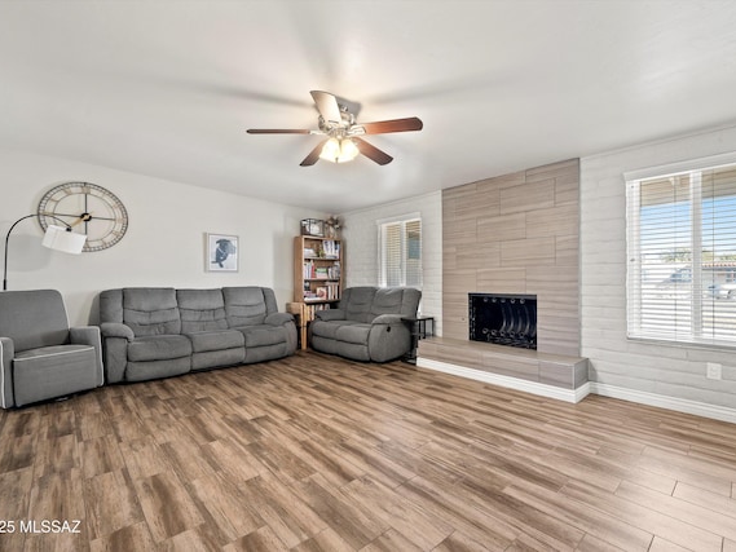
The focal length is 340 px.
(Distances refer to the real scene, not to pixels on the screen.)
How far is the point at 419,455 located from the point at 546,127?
109 inches

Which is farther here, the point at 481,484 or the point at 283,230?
the point at 283,230

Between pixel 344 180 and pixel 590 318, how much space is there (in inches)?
128

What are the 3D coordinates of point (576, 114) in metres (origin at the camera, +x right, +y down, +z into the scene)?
(1.63, -1.26, 2.62)

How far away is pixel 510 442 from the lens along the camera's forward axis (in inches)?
94.5

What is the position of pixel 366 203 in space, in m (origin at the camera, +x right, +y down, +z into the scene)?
(-0.01, -1.22, 5.82)

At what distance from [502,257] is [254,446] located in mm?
3331

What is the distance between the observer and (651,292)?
3.11 meters

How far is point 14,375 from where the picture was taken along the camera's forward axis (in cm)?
303

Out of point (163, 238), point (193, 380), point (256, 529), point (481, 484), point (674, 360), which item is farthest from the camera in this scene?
point (163, 238)

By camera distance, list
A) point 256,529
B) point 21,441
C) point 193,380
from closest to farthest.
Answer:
1. point 256,529
2. point 21,441
3. point 193,380

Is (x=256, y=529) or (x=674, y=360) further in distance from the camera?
(x=674, y=360)

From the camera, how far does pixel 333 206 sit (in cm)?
604

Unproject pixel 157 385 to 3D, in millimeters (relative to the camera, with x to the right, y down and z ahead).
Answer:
(-2269, 1187, 3819)

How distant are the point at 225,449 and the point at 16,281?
3.35 metres

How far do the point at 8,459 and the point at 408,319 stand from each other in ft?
12.9

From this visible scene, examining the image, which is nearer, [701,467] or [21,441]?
[701,467]

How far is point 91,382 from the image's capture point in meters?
3.43

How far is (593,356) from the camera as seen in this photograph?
135 inches

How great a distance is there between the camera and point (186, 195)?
4968mm

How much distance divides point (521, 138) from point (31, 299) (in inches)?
199

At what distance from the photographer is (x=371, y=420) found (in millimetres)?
2810

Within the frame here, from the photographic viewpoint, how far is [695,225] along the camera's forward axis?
2.86 m
